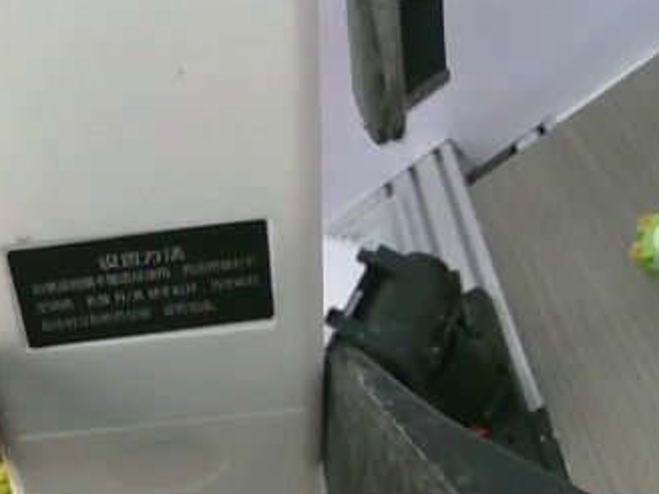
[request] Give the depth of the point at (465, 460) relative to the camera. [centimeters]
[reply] 9.3 cm
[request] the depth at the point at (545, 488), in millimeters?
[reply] 88 mm
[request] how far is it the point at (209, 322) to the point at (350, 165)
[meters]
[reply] 0.779 m
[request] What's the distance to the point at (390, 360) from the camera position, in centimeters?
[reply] 55.4 cm
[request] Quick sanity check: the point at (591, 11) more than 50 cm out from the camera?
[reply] yes
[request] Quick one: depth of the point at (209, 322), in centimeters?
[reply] 12.7 cm
